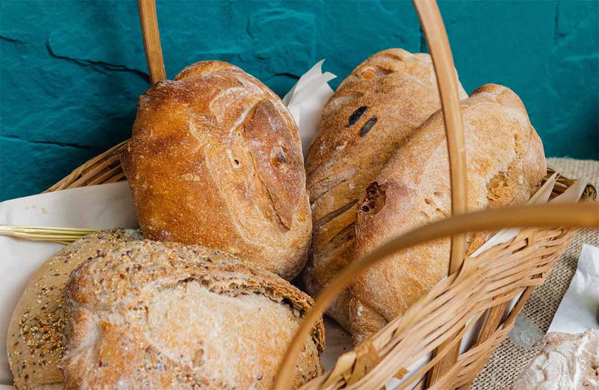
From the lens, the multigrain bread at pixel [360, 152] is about 69.2 cm away.
